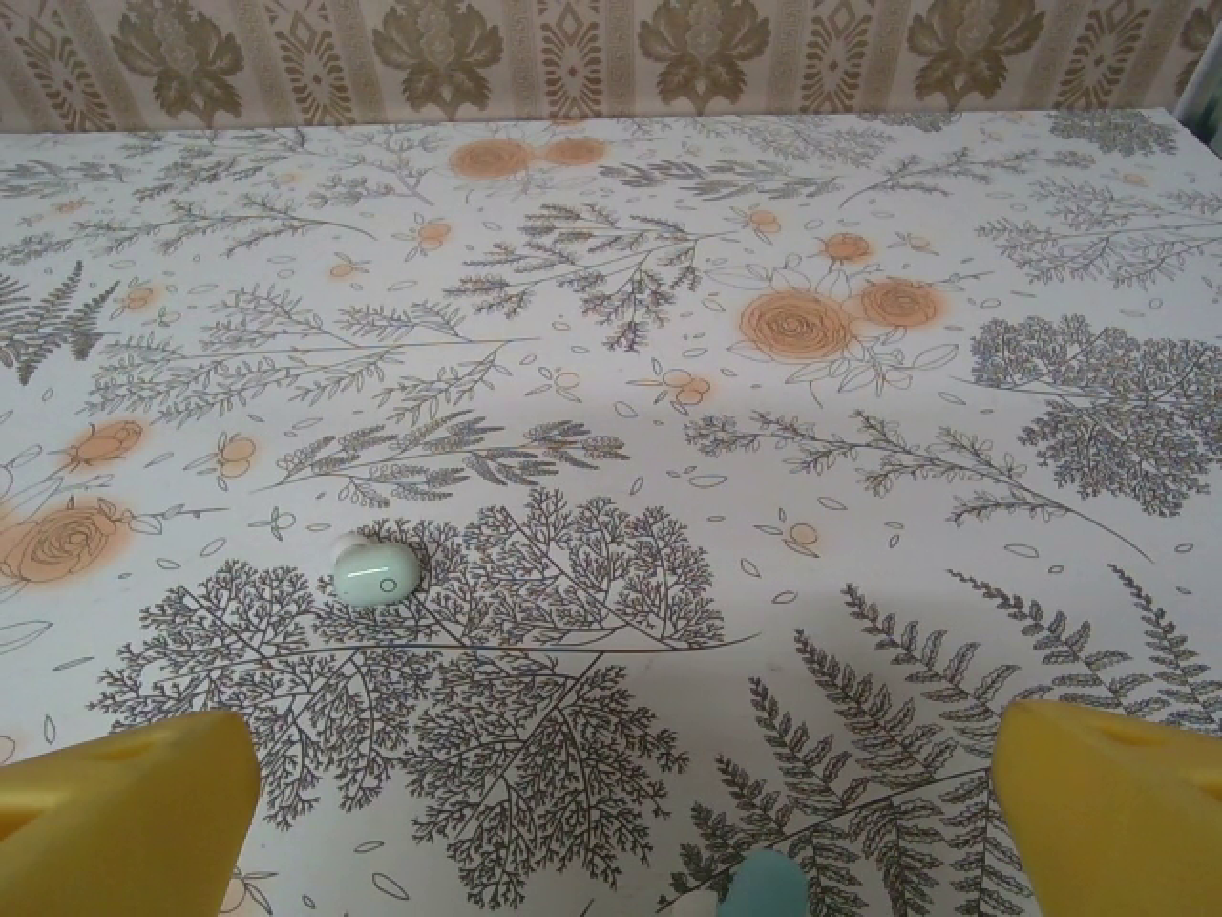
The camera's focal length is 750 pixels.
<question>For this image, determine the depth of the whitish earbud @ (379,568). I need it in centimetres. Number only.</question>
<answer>18.8</answer>
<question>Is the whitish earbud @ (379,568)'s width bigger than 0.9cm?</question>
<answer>yep</answer>
